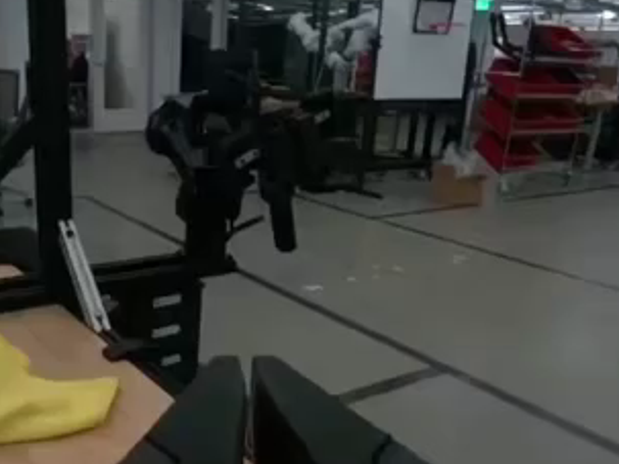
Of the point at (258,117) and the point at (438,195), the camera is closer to the point at (258,117).
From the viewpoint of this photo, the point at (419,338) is 10 ft away.
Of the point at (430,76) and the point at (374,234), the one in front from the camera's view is the point at (374,234).
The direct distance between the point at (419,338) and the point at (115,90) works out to 13 ft.
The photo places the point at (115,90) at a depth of 19 ft.
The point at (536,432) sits 8 ft from the camera.
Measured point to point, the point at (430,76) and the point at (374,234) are 5 ft apart.
